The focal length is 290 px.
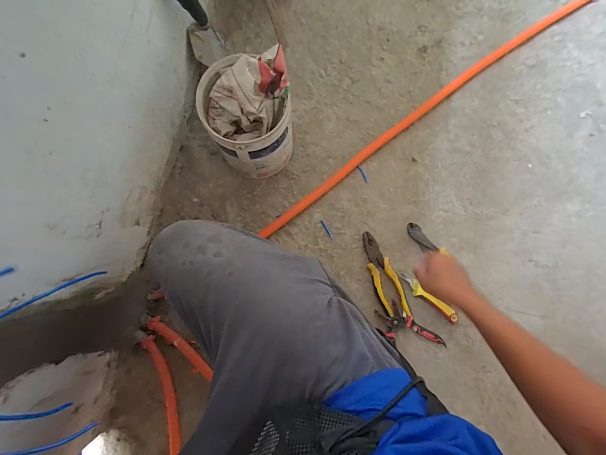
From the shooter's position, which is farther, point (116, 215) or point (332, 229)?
point (332, 229)

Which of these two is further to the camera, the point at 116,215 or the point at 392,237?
the point at 392,237

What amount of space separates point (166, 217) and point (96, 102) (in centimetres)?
29.8

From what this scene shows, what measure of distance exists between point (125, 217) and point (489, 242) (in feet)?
2.595

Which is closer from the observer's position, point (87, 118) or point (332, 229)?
point (87, 118)

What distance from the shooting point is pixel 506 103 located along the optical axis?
749 millimetres

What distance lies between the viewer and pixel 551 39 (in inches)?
29.75

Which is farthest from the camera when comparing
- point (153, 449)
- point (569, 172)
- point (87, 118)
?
point (569, 172)

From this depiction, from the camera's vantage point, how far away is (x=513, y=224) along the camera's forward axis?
0.702 metres

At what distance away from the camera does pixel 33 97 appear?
326mm

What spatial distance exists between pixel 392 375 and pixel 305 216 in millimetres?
401

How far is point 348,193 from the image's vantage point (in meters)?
0.708

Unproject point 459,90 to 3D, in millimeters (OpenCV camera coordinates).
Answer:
(396, -347, 739)

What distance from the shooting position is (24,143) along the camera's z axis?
329mm

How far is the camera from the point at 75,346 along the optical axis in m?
0.481

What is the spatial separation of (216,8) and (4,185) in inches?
25.40

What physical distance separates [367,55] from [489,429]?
0.936 meters

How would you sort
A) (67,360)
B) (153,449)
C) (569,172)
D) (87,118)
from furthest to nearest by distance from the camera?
(569,172) → (153,449) → (67,360) → (87,118)

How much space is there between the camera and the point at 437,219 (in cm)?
69.9

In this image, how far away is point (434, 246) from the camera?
675 millimetres

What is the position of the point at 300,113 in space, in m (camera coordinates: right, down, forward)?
(-0.007, -0.284, 0.727)

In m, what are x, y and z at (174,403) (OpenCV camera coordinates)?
(-0.278, 0.380, 0.631)

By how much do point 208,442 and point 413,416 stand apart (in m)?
0.249
